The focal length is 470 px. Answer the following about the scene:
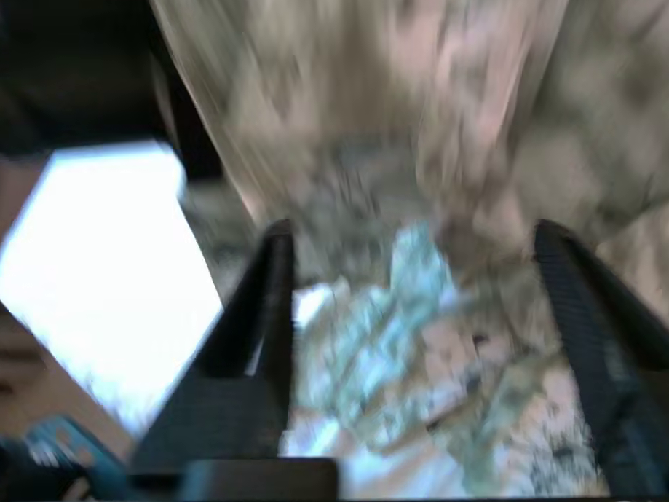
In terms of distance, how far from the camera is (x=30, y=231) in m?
0.836

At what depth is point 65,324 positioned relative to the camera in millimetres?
746

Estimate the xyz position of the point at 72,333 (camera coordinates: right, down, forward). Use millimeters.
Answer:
(-385, 122, 736)

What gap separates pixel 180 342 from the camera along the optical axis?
2.120ft

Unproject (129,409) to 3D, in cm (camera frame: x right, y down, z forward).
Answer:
(-26.9, 20.9, 65.0)

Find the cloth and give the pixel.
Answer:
[425, 131]

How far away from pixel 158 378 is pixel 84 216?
32.0 cm

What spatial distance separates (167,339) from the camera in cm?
65.9

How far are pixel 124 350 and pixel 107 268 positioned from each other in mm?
136

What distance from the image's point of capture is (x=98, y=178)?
2.678 ft

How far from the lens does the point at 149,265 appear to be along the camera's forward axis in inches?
28.08

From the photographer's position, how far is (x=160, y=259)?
70.8cm

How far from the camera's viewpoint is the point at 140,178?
2.548ft

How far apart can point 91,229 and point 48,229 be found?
96 millimetres
